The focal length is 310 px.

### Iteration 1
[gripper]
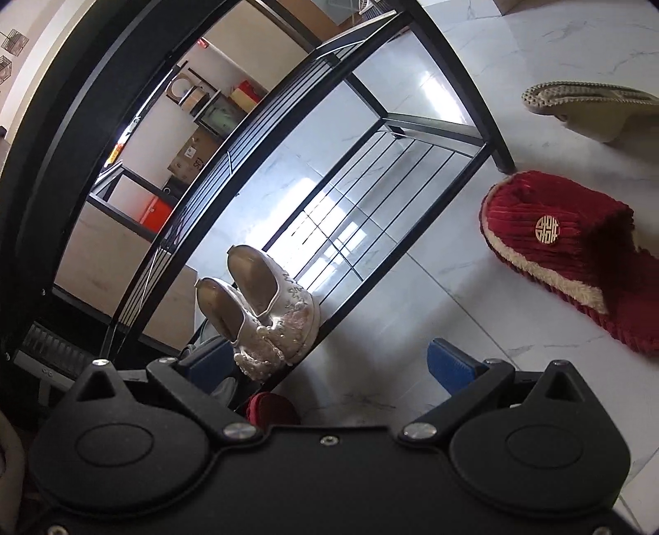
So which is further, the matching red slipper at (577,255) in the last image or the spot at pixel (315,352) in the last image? the spot at pixel (315,352) in the last image

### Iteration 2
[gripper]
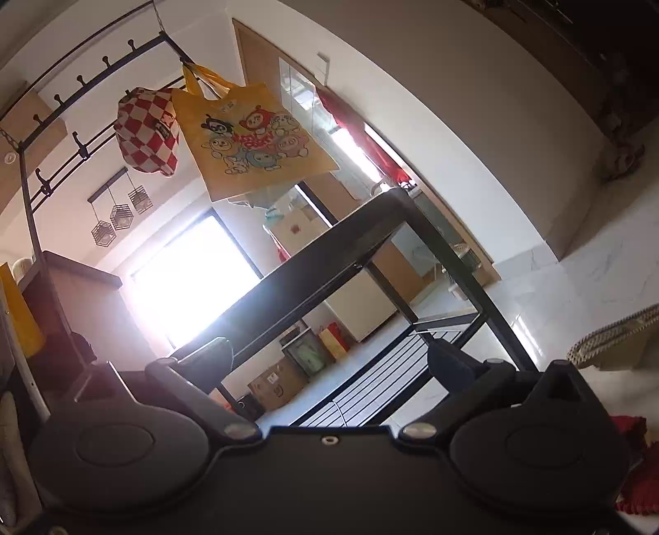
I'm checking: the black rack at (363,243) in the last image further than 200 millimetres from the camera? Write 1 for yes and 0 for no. 1

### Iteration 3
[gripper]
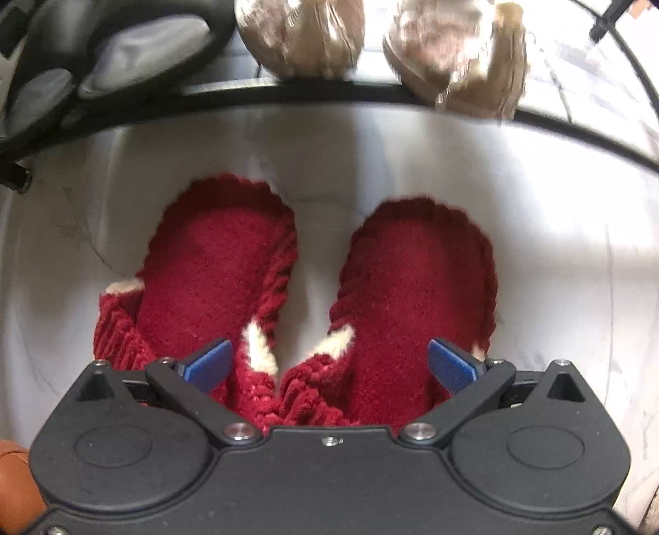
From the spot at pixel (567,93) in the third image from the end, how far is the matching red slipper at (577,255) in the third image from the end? approximately 210 millimetres
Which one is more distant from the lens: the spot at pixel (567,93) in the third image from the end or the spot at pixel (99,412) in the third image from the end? the spot at pixel (567,93) in the third image from the end
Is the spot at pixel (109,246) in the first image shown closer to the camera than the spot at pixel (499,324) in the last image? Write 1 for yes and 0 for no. 0
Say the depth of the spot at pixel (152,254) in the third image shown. approximately 167 millimetres
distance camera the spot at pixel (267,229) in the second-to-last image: approximately 2805 millimetres
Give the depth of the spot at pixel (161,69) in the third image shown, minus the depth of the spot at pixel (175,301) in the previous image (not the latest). -2935 millimetres
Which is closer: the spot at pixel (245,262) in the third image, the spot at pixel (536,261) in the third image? the spot at pixel (245,262) in the third image
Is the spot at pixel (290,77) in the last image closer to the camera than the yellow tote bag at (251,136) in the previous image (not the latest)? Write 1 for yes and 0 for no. 1
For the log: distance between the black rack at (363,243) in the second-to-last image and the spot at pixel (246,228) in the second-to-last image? approximately 2954 millimetres
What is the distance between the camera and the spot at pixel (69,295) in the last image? approximately 182 millimetres
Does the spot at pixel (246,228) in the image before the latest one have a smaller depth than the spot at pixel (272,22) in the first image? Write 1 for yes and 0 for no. 0
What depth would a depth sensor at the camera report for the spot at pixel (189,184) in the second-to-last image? approximately 2871 millimetres
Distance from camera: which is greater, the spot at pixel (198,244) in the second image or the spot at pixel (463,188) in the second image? the spot at pixel (198,244) in the second image
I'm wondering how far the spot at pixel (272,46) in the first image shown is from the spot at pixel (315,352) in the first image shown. approximately 2345 millimetres
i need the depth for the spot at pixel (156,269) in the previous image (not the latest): approximately 3102 millimetres
